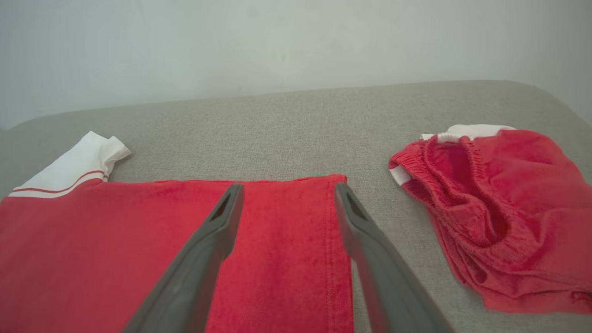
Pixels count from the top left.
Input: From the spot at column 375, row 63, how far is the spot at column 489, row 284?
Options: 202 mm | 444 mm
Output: 444 mm
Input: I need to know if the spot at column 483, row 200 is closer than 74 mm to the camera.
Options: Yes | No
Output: No
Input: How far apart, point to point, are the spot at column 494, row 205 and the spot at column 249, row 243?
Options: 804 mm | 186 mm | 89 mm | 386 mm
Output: 186 mm
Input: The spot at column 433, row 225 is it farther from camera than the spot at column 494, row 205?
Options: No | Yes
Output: Yes
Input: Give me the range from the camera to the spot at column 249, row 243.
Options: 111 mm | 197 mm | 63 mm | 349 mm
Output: 197 mm
